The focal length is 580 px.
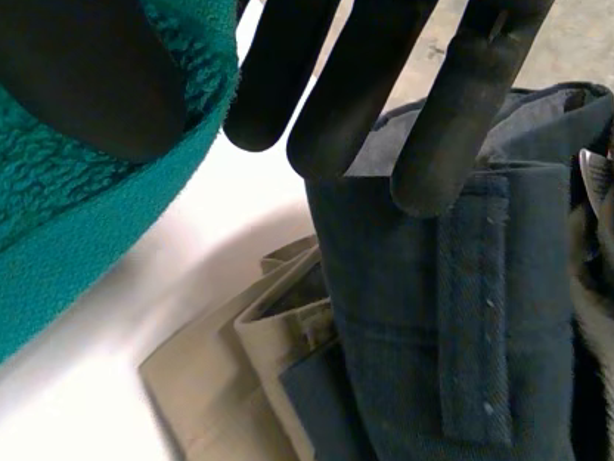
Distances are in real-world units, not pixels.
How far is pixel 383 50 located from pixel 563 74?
45.3 centimetres

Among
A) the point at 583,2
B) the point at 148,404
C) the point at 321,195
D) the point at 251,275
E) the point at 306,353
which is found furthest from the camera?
the point at 583,2

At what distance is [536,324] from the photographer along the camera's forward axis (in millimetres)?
128

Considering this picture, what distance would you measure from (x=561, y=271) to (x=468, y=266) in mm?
21

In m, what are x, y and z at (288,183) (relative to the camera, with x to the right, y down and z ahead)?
(-0.013, -0.031, 0.390)

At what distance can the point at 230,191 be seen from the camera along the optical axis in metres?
0.323

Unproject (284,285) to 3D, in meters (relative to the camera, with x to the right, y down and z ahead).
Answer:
(-0.008, 0.019, 0.208)

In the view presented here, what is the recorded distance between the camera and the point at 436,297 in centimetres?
13.2

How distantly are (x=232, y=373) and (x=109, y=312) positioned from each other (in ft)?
0.171

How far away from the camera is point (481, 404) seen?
128 millimetres

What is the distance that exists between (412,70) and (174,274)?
1.249 ft

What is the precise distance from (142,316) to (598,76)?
18.28 inches

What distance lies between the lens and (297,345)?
17.9cm

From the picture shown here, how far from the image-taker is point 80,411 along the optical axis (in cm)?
18.1

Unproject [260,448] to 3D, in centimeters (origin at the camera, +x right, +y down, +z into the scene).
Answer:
(-1.5, 7.0, 19.0)

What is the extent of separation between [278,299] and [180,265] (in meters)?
0.070

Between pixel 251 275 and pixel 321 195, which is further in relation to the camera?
pixel 251 275

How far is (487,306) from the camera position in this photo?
0.126m

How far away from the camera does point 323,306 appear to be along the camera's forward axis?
0.183 meters

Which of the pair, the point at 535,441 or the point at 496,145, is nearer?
the point at 535,441

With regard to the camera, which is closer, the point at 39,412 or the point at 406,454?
the point at 406,454

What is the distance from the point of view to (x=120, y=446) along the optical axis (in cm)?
18.7

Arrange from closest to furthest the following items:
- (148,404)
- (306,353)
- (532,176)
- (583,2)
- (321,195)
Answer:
(532,176), (321,195), (306,353), (148,404), (583,2)
